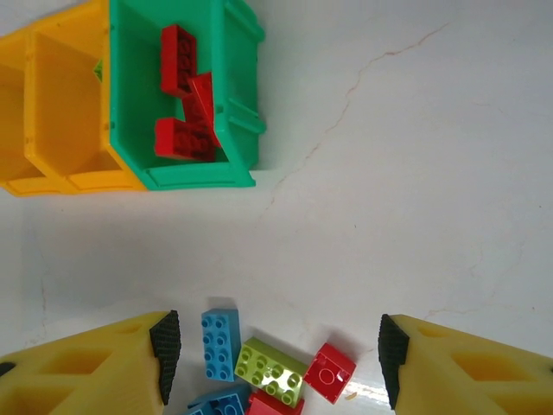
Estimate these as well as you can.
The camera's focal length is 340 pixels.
the red lego at pixel 329,373 left/right of gripper	right
distance, fingertips to the green container at pixel 227,32 (centimetres)	24.7
the lime green brick at pixel 263,367 side-to-side offset (centimetres; use signs: + is left)	1.2
the lime green brick at pixel 263,367 camera depth (centimetres)	30.0
